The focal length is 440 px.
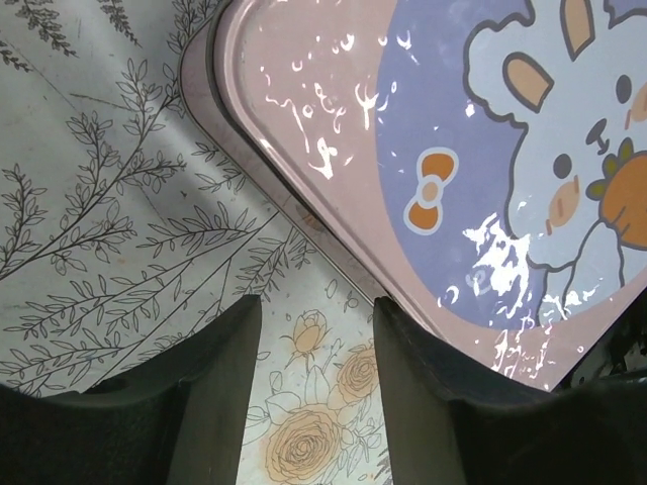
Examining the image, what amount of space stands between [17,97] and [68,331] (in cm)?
7.1

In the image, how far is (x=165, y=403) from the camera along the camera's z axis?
0.060 m

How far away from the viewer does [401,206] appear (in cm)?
12.2

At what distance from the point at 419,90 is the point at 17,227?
119mm

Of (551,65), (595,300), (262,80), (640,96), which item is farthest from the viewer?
(595,300)

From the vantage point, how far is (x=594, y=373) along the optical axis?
30.1 cm

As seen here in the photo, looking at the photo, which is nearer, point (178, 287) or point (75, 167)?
point (75, 167)

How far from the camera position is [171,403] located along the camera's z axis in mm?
62

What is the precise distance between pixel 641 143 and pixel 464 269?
8.4 centimetres

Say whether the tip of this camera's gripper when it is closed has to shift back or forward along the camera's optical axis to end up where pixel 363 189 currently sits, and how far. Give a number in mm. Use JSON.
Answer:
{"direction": "back", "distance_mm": 35}

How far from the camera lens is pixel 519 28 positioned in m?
0.117

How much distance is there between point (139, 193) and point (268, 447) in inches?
4.74

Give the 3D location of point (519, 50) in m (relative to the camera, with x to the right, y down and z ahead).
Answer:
(0.054, -0.053, 0.120)

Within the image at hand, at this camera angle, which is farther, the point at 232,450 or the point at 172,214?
the point at 172,214

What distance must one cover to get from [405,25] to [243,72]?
42mm

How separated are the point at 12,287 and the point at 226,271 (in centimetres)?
6.5

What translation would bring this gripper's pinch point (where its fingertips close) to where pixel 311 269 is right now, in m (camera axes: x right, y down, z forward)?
(-0.003, -0.009, 0.029)

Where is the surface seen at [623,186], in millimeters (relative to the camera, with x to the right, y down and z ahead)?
(111, -21, 159)

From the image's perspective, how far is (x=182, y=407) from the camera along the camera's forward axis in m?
0.065

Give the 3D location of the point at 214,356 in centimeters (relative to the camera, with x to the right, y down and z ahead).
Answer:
(-2.3, 2.4, 9.0)

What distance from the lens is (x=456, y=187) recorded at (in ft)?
0.420

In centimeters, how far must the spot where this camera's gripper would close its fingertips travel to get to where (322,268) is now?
3.3

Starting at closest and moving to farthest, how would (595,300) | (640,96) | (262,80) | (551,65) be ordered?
(262,80) < (551,65) < (640,96) < (595,300)

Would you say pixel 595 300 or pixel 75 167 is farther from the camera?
pixel 595 300

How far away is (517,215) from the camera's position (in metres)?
0.142

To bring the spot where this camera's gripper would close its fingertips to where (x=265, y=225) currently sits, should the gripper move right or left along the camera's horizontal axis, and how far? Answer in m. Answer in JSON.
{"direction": "left", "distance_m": 0.020}

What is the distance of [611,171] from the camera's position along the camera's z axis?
154mm
